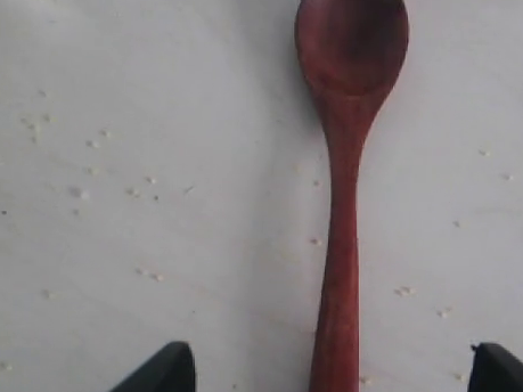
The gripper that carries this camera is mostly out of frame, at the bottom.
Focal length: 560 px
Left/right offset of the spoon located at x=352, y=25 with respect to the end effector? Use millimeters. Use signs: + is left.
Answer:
-7
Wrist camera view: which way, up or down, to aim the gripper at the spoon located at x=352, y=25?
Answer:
up
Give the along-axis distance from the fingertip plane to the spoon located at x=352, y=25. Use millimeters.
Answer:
119
